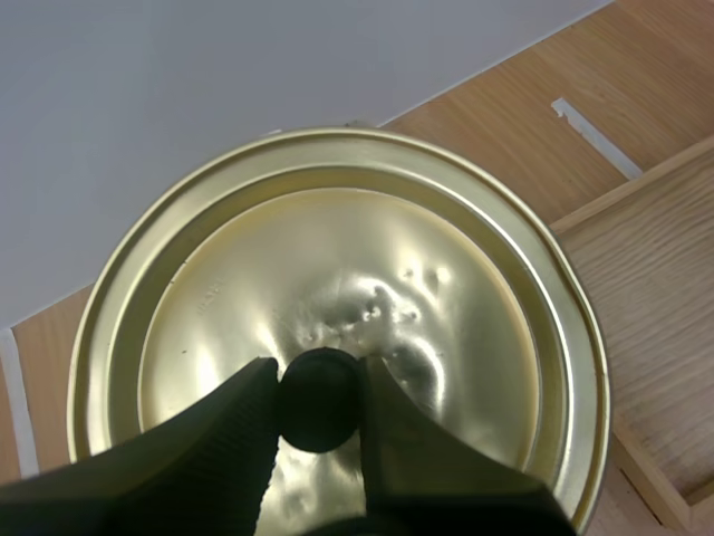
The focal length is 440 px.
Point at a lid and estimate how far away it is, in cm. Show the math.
Position in the image: (370, 245)
Edge pixels: (100, 277), (602, 346)
Size in pixels = √((602 − 100)² + (346 − 277)²) = 507 px
Physical size ≈ 15.9 cm
Depth = focal length × physical size ÷ size in pixels = 440 × 15.9 ÷ 507 = 13.8 cm
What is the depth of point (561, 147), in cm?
31.5
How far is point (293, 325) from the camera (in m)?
0.146
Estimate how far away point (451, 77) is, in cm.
34.8
